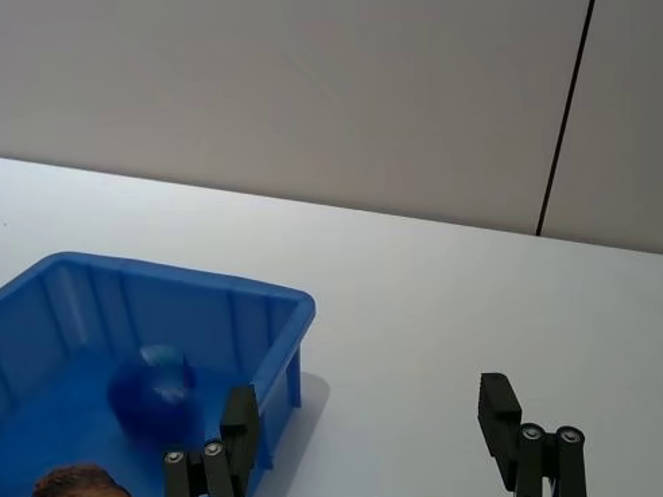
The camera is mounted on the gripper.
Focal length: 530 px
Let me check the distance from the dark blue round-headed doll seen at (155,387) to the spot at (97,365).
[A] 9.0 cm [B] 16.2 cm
[A] 9.0 cm
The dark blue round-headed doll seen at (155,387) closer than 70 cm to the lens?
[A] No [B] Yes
[B] Yes
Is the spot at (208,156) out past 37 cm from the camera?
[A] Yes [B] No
[A] Yes
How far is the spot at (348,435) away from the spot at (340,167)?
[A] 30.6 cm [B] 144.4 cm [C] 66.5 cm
[A] 30.6 cm
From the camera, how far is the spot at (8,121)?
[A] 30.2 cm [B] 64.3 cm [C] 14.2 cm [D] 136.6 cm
[B] 64.3 cm
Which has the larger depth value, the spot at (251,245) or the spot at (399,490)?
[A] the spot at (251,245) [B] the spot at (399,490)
[A] the spot at (251,245)
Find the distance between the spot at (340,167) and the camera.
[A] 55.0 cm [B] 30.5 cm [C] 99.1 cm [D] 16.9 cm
[A] 55.0 cm
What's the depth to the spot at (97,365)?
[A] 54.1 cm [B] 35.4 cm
[B] 35.4 cm
